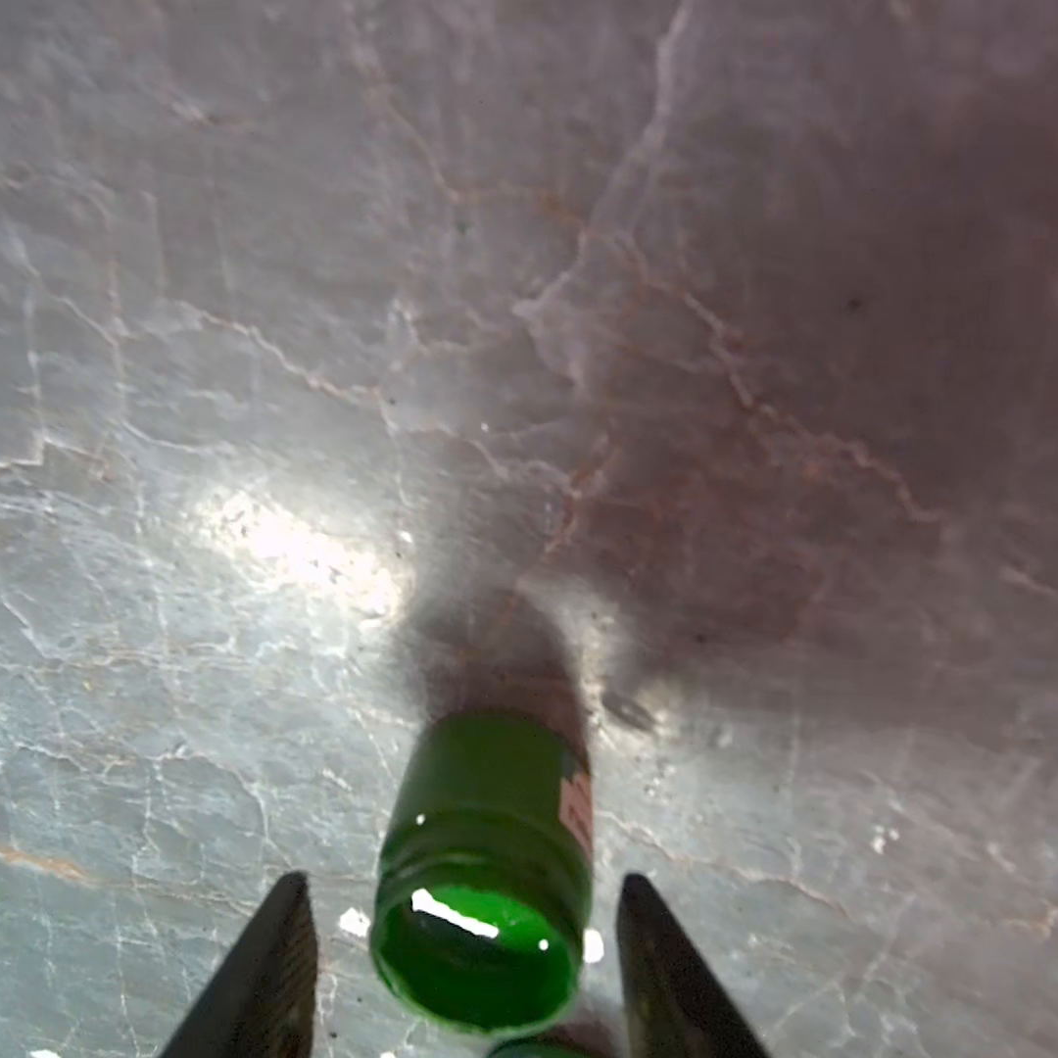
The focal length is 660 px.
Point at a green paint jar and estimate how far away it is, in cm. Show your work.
Location: (484, 868)
Edge pixels: (380, 859), (589, 884)
Apparent size = sqrt((589 - 380)^2 + (884 - 859)^2) = 210 px
True size ≈ 3.0 cm
Depth = focal length * true size / apparent size = 660 * 3.0 / 210 = 9.4 cm
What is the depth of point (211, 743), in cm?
12.8
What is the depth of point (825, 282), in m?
0.082
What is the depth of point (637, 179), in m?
0.081
